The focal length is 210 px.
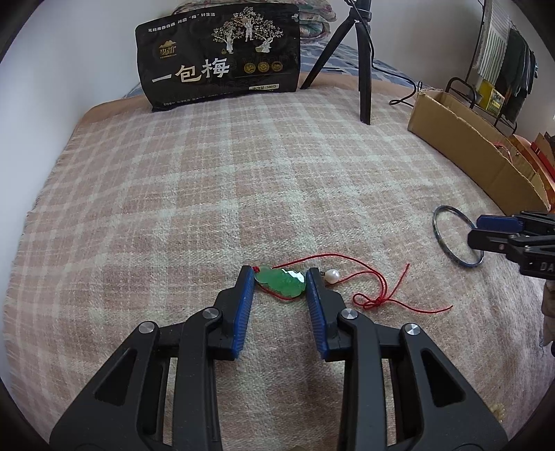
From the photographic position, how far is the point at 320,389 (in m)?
0.08

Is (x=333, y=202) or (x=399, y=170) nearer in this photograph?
(x=333, y=202)

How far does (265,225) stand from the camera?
14.3 cm

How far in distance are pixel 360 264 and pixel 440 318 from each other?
0.07m

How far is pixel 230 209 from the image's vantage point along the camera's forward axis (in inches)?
5.85

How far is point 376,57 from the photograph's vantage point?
3.870 ft

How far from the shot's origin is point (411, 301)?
0.11 meters

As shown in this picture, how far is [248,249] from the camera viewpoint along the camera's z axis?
0.13 metres

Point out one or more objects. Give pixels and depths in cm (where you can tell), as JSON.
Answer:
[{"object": "black snack bag", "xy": [222, 59], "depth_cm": 22.6}, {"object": "green jade pendant", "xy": [282, 284], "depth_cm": 11.7}, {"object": "clothes rack", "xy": [500, 62]}, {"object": "black tripod", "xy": [361, 62], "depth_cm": 21.9}, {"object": "white pearl", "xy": [333, 277], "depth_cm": 12.1}, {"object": "red cord", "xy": [378, 301]}]

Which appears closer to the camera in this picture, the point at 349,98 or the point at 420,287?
the point at 420,287

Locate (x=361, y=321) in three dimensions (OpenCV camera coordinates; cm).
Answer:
(3.2, 4.0, 7.2)

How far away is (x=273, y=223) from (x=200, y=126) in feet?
0.52

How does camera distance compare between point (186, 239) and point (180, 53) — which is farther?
point (180, 53)

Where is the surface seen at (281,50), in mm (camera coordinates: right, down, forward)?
(5, -241, 237)

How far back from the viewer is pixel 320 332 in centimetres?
7.4

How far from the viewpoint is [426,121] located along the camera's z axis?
215mm

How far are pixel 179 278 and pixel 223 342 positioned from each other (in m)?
0.06

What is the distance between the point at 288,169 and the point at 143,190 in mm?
127
